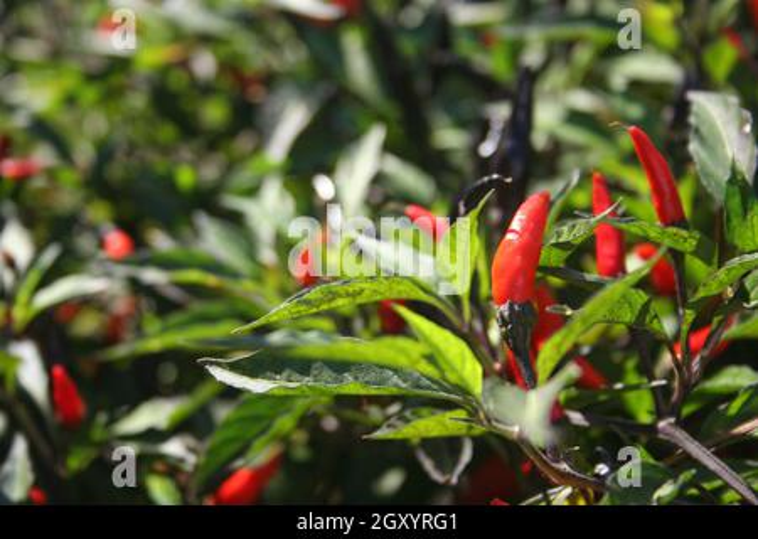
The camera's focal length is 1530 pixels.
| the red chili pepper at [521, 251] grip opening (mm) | 10 |
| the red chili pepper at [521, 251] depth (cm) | 38 |
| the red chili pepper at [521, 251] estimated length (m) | 0.03 |
